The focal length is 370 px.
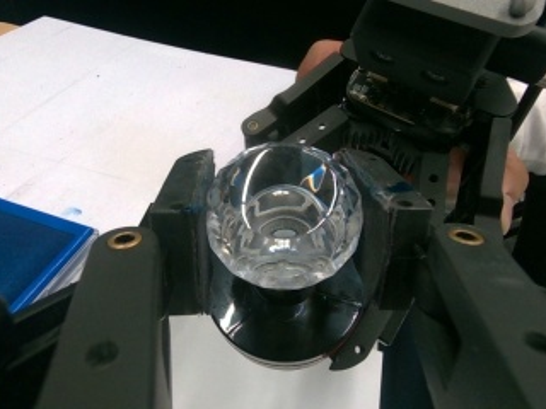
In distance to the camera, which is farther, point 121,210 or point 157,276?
point 121,210

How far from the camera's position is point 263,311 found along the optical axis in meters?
0.104

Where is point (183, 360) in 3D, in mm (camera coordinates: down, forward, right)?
(87, 203, -50)

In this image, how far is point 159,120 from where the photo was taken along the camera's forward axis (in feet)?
1.228

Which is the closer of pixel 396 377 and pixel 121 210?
pixel 396 377

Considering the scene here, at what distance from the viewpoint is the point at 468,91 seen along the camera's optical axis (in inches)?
5.17

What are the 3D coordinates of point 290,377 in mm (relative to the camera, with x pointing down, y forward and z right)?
(97, 206, 10)

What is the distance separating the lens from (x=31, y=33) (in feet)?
1.579

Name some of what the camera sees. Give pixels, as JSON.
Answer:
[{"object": "clear faceted crystal knob", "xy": [284, 212]}]

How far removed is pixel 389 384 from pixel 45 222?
23.8 centimetres

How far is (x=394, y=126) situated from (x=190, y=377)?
0.163m

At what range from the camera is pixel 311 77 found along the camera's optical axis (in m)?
0.161

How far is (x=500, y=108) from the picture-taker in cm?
14.4

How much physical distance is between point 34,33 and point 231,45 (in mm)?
441

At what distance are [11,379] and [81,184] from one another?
261mm

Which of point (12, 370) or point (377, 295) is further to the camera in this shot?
point (377, 295)

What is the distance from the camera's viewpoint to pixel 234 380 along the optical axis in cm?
20.0

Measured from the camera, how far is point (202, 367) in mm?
202
